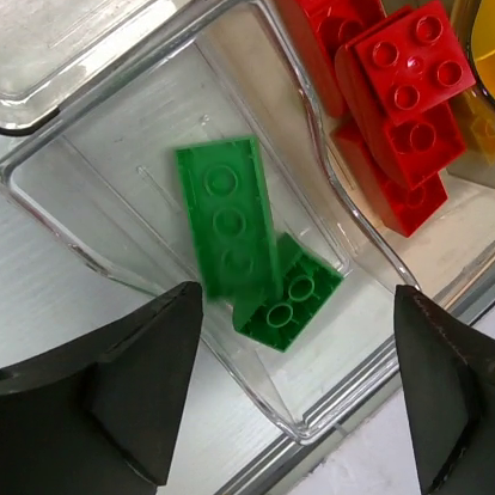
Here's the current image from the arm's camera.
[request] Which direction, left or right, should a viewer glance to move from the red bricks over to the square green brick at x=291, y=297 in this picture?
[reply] left
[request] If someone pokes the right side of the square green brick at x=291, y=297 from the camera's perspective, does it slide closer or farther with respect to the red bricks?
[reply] farther
